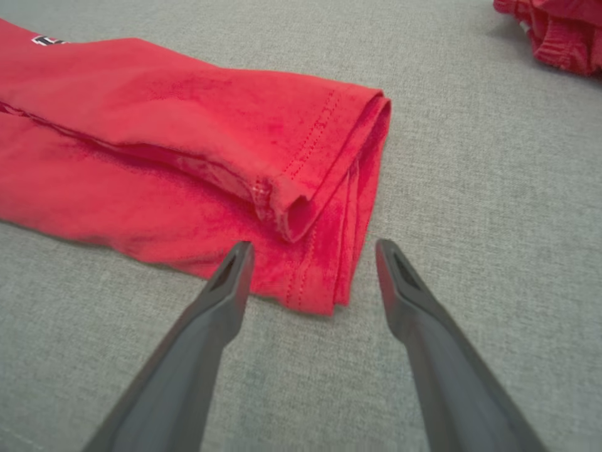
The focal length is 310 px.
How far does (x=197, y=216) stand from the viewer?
13.5 centimetres

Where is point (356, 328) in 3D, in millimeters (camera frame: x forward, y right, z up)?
(118, 21, -39)

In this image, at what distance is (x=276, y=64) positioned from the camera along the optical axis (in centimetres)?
20.6

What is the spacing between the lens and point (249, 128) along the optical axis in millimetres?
145

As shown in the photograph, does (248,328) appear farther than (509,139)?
No

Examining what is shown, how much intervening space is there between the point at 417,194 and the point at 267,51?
154 mm

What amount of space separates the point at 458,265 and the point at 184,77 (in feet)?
0.511

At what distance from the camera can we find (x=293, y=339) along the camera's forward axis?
0.118m

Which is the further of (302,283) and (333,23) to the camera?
(333,23)

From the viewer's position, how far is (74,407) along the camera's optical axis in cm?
11.9

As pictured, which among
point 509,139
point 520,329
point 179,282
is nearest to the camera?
point 520,329

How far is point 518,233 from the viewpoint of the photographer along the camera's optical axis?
0.129m

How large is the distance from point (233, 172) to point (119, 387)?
3.72 inches

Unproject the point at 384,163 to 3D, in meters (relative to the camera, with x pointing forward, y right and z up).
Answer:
(0.153, 0.042, 0.031)

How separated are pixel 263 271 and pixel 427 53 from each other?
0.187m

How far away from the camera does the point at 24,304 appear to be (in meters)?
0.138

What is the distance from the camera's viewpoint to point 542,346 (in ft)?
0.354

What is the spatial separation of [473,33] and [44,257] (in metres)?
0.304

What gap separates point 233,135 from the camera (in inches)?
5.50

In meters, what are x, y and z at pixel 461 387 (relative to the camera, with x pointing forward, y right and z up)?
(0.060, 0.031, -0.032)

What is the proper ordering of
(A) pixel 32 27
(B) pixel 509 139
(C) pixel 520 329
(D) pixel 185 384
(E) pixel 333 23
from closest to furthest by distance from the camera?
1. (D) pixel 185 384
2. (C) pixel 520 329
3. (B) pixel 509 139
4. (E) pixel 333 23
5. (A) pixel 32 27

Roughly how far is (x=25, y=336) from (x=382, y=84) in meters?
0.224
